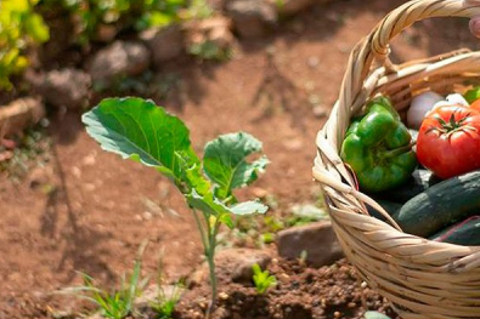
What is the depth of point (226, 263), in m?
2.896
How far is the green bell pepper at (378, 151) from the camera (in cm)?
248.8
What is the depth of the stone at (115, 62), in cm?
377.5
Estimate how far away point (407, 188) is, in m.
2.557
